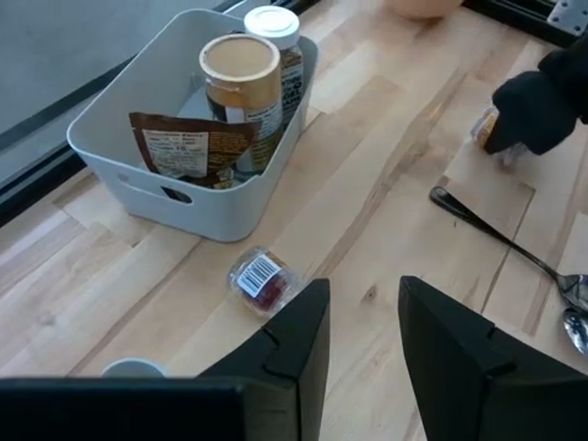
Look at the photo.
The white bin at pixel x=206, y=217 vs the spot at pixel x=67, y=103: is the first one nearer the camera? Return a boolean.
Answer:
True
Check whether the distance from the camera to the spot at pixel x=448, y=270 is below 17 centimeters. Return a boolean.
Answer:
False
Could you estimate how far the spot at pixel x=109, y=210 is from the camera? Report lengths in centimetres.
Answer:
Looks like 35.2 centimeters.
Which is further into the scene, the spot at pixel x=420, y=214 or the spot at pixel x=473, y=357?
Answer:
The more distant is the spot at pixel x=420, y=214.
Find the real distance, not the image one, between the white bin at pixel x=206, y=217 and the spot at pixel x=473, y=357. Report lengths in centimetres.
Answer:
It comes to 26.2 centimeters.
